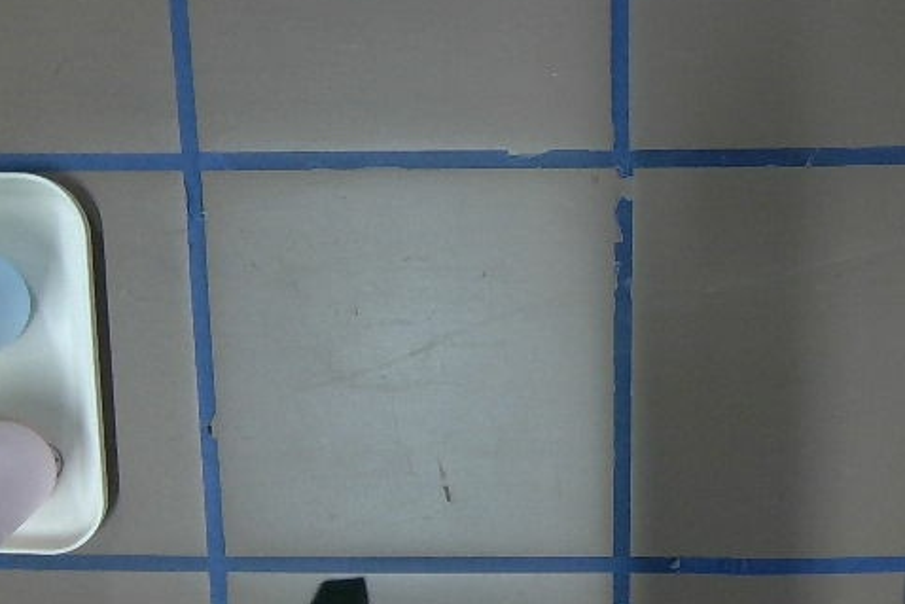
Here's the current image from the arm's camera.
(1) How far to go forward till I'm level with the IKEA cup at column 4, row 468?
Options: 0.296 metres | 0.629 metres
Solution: 0.296 metres
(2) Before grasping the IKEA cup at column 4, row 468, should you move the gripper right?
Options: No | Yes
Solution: No
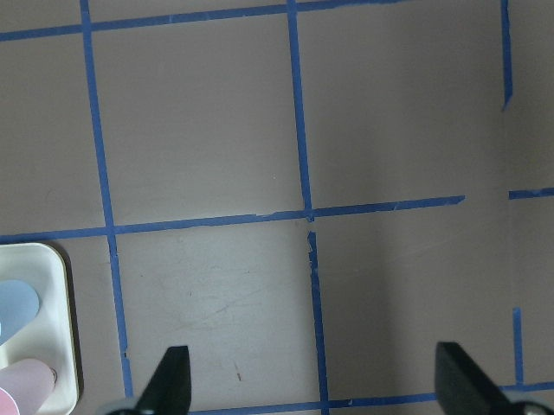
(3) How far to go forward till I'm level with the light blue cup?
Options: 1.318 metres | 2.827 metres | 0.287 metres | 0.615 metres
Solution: 0.287 metres
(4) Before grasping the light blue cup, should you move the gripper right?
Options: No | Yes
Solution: No
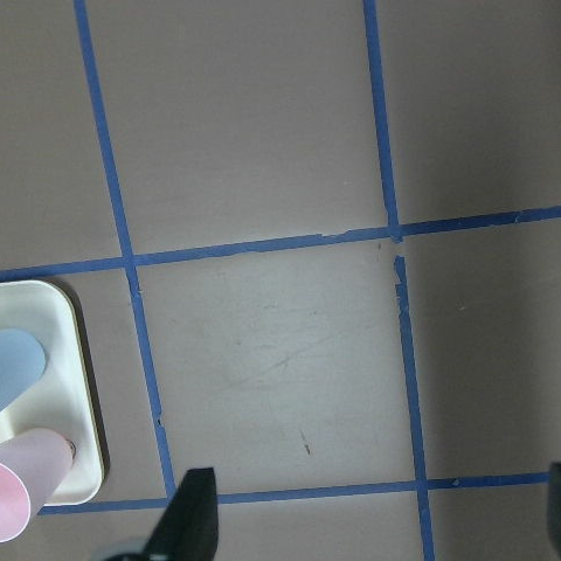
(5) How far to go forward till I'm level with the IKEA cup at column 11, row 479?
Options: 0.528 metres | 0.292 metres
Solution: 0.292 metres
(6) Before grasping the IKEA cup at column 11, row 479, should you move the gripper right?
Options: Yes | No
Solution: No
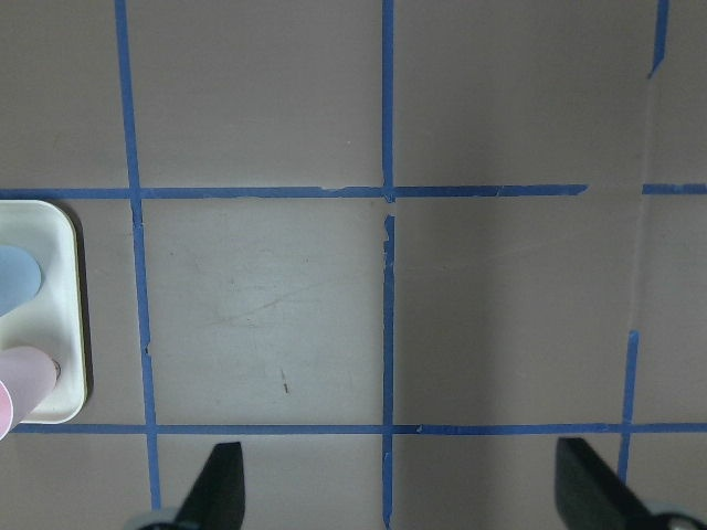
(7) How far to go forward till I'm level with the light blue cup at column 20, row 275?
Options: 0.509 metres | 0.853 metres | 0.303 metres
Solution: 0.303 metres
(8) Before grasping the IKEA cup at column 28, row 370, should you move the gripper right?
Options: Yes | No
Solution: No
